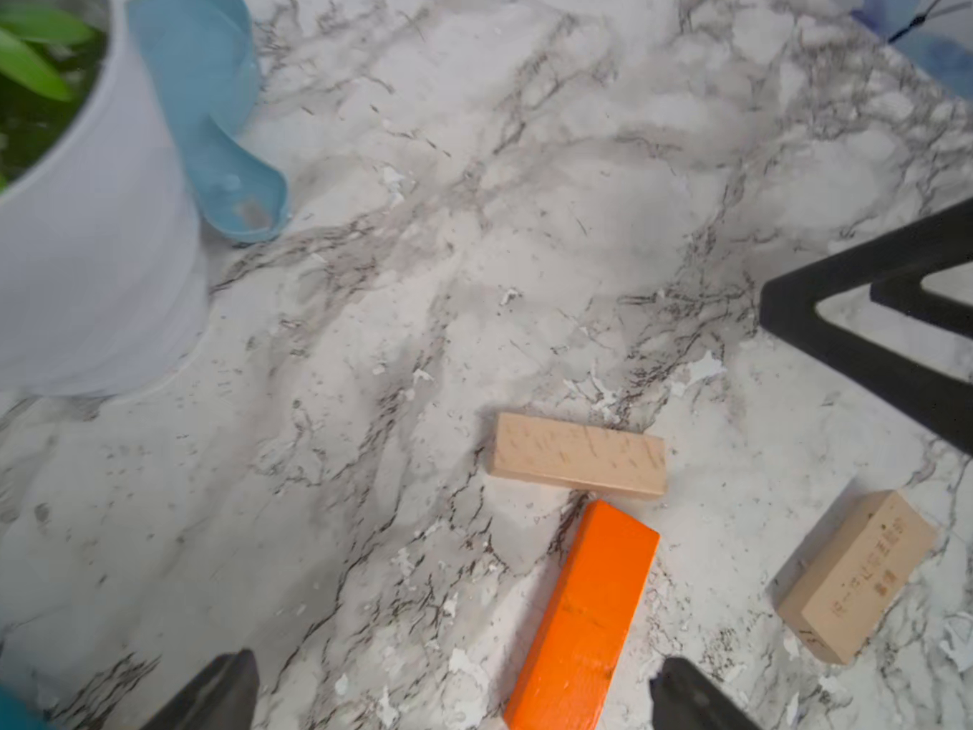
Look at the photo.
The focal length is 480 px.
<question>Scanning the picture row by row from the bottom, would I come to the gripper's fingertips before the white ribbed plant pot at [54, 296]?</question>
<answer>yes</answer>
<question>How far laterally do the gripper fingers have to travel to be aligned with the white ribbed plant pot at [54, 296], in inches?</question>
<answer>left by 4.3</answer>
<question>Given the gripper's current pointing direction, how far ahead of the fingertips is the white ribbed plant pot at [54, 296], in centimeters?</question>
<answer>7.1</answer>
